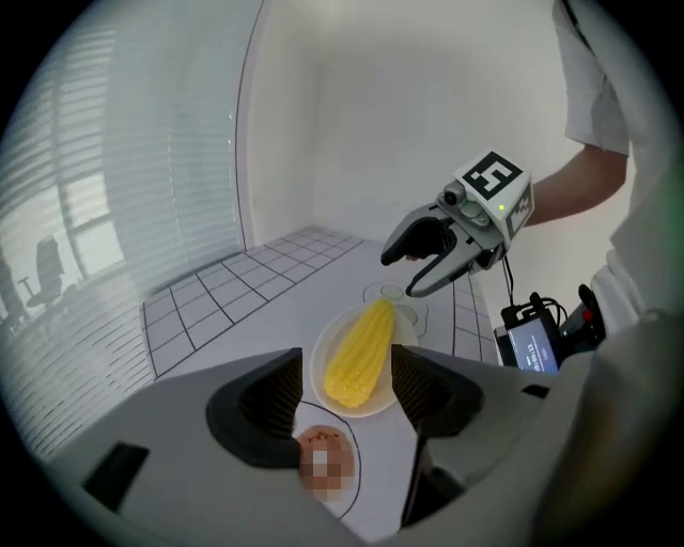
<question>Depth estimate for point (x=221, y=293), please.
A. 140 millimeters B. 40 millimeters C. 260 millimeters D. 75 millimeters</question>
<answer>C. 260 millimeters</answer>
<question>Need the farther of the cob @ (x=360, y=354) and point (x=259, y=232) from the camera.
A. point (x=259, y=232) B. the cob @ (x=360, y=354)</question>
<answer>A. point (x=259, y=232)</answer>
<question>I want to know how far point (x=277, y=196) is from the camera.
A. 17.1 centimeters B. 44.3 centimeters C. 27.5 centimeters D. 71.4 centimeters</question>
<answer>B. 44.3 centimeters</answer>
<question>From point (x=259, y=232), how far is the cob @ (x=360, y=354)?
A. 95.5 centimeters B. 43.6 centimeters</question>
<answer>B. 43.6 centimeters</answer>
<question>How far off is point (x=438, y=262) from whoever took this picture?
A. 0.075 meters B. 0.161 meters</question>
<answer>B. 0.161 meters</answer>
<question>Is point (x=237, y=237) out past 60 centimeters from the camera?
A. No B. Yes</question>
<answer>A. No</answer>
